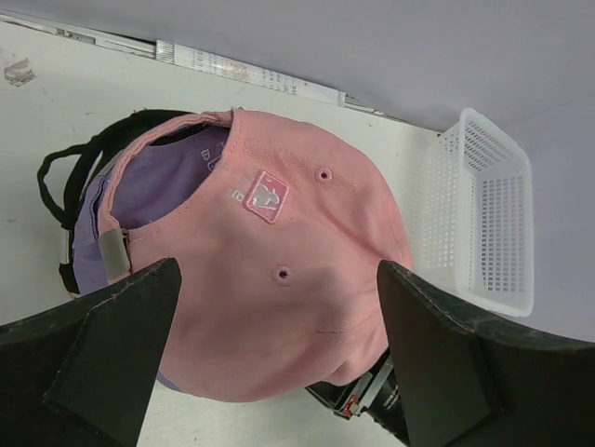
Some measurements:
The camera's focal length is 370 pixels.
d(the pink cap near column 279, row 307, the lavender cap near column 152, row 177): 9.4 cm
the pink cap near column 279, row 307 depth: 18.4 cm
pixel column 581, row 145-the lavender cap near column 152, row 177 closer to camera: the lavender cap near column 152, row 177
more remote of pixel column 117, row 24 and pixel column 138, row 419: pixel column 117, row 24
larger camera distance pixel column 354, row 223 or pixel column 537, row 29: pixel column 537, row 29
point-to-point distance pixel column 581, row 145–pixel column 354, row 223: 76.2 cm
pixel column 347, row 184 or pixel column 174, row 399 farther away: pixel column 174, row 399
